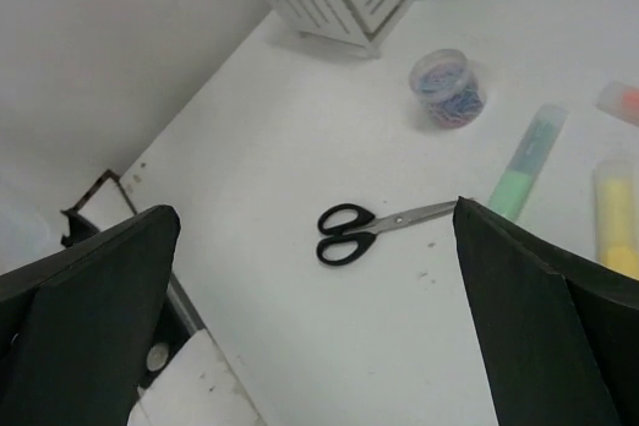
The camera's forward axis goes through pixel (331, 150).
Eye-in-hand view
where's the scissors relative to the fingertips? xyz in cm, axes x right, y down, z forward (1.5, 6.2, 32.2)
